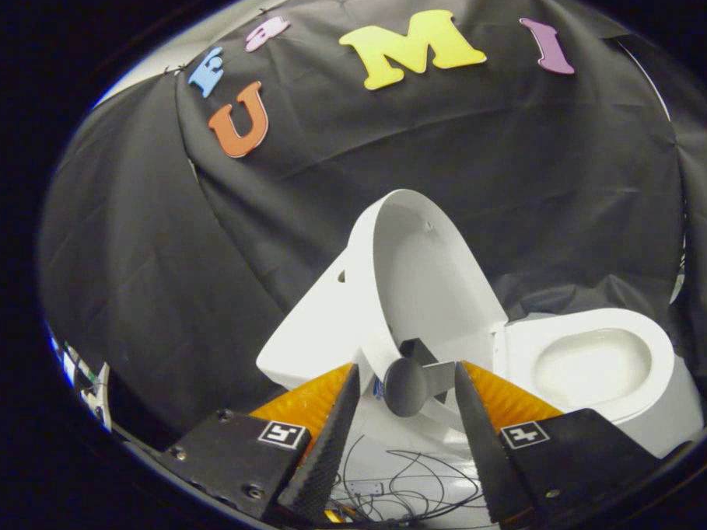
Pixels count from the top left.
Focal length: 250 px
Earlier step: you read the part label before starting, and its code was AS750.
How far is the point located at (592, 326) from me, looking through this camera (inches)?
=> 12.0 inches
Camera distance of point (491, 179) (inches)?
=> 26.2 inches
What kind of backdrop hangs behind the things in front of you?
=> A wrinkled black cloth hangs behind everything.
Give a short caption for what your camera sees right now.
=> Gripper facing white bathroom fixtures
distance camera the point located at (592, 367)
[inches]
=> 11.3 inches
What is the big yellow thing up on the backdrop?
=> It is a letter M.
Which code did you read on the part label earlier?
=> AS750
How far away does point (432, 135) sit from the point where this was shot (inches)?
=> 25.2 inches
